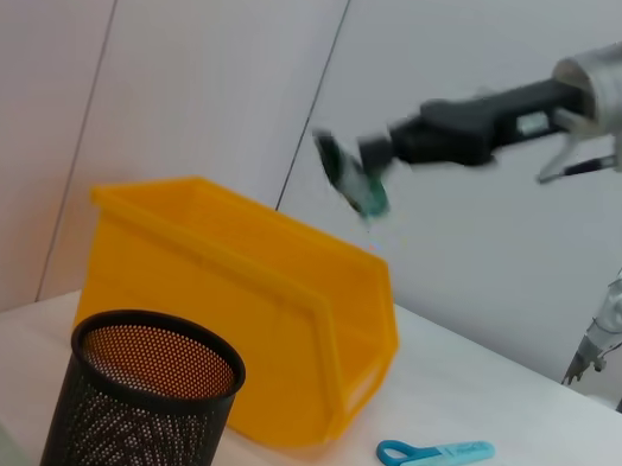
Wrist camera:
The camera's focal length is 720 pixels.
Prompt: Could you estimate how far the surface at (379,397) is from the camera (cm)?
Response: That's 61.1 cm.

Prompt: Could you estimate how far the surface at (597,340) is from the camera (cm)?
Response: That's 188.2 cm.

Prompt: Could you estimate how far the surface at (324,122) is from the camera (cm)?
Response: That's 89.5 cm.

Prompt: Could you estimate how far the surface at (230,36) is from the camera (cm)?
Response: That's 65.9 cm.

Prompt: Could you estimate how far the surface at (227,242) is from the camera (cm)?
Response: That's 59.7 cm.

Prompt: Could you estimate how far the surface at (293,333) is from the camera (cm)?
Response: That's 45.0 cm.

